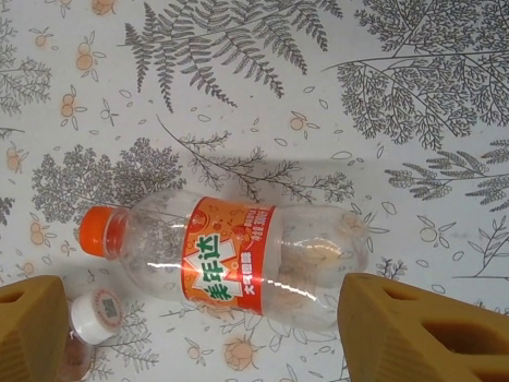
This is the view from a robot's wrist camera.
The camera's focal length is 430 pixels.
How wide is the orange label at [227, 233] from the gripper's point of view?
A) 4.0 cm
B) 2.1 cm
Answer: A)
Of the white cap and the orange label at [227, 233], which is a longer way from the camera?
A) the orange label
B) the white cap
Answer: B)
